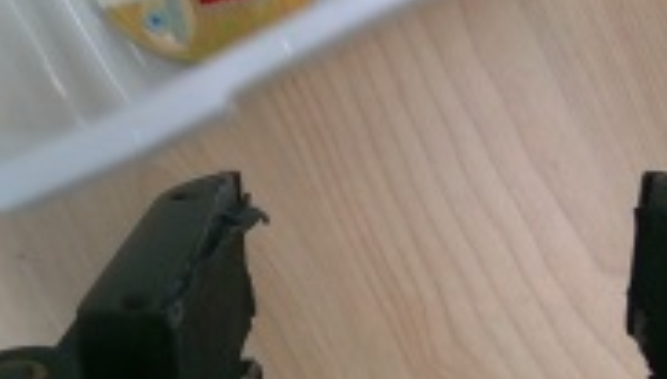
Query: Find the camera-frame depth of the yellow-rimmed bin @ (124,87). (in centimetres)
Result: Not in the image
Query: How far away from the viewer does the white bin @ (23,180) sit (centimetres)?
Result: 24.8
